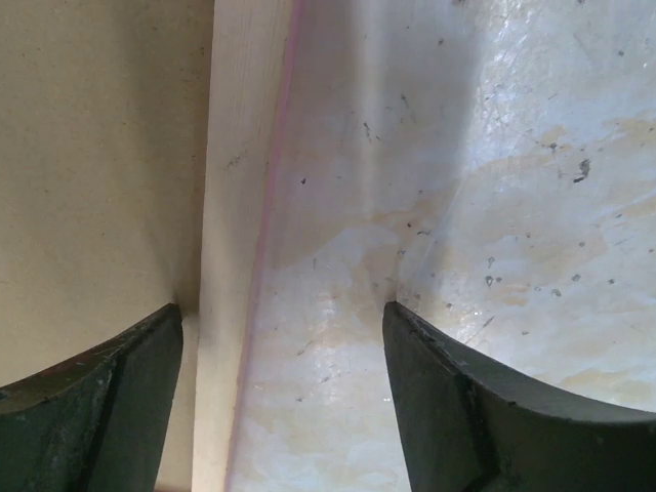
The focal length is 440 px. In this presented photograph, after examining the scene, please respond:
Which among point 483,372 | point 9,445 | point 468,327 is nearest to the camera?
point 9,445

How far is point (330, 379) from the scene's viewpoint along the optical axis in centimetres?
17.5

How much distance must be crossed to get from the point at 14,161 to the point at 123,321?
69 millimetres

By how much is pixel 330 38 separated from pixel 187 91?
39mm

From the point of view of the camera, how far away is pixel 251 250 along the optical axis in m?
0.141

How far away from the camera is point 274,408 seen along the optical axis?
0.189 meters

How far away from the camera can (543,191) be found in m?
0.123

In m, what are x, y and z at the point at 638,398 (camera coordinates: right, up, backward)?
(0.112, -0.055, -0.167)

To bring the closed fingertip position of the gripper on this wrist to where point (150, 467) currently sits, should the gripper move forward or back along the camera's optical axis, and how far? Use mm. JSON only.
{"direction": "back", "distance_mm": 40}

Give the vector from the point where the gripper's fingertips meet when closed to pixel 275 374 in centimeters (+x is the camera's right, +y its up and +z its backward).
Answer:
(-0.6, -3.0, -2.8)

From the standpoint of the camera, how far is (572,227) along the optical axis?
0.423 feet

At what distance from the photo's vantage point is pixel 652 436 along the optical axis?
0.045 m

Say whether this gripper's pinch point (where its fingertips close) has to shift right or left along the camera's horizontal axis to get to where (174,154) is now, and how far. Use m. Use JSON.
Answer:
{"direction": "left", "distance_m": 0.028}

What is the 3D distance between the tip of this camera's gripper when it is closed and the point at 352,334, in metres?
0.028

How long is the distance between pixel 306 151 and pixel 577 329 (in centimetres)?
10.6

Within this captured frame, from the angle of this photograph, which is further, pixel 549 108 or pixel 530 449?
pixel 549 108

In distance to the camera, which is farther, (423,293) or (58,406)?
(423,293)

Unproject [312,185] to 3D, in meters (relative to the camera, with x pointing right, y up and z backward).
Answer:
(-0.005, 0.017, -0.127)

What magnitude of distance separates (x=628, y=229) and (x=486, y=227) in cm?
3.8

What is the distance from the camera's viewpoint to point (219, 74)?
11.0 centimetres

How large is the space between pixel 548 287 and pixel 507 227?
2.7 centimetres

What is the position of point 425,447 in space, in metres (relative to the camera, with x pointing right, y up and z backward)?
(0.022, -0.046, -0.102)

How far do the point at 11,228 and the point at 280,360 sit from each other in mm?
107

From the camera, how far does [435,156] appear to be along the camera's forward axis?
0.120 meters

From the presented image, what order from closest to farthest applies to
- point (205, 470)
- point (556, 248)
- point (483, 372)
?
point (483, 372) → point (556, 248) → point (205, 470)

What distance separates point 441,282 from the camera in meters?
0.144

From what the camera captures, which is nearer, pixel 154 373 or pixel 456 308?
pixel 154 373
